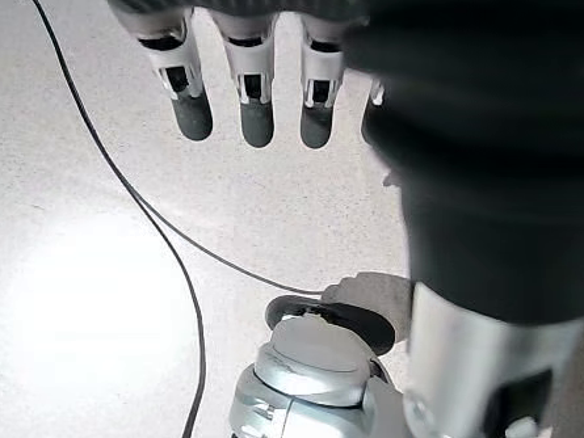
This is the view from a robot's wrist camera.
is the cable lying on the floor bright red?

no, it's dark, black or grey

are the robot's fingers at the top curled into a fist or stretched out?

the fingers are stretched out.

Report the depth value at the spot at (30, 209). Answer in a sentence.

The spot at (30, 209) sits about 24.5 in away.

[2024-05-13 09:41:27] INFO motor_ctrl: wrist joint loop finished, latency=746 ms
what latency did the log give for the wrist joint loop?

the log gave a latency of 746 ms.

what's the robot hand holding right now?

nothing that i can see

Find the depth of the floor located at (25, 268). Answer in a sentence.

I'd say 24.0 in.

